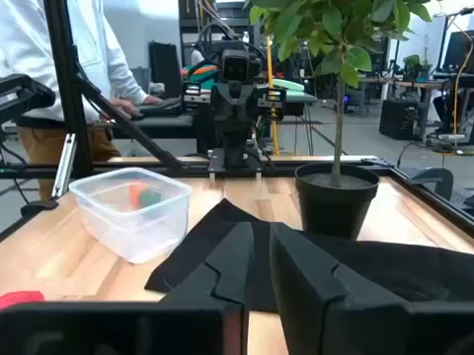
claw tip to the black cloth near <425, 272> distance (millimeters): 359
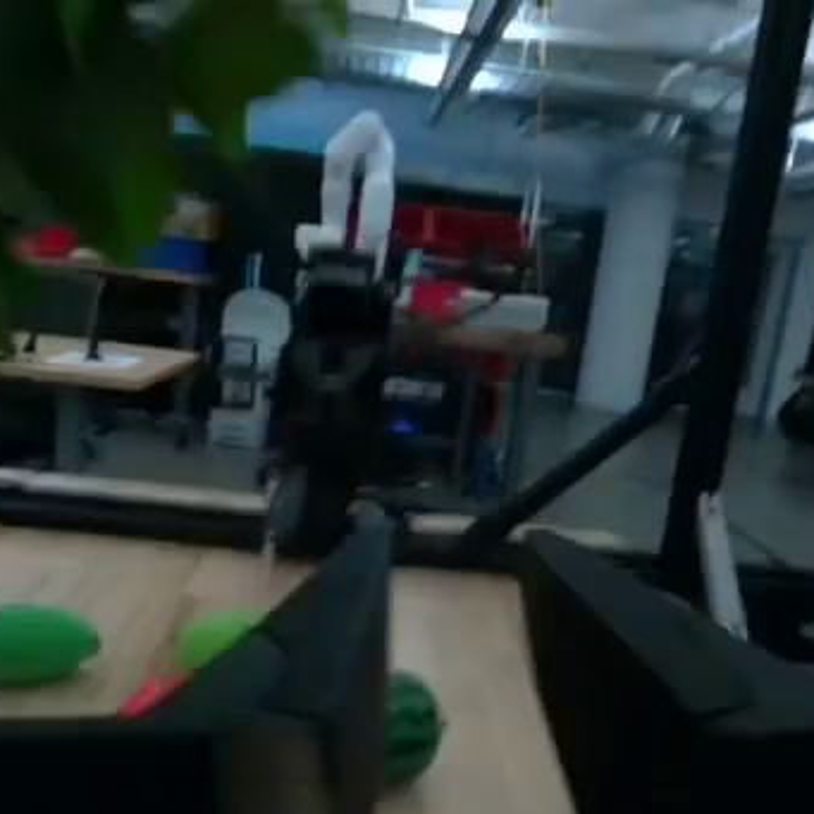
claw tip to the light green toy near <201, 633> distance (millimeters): 441
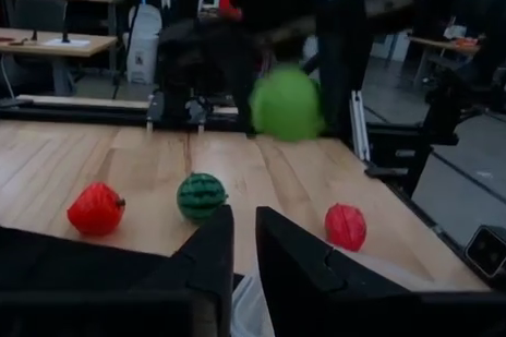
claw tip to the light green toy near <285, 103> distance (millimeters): 127
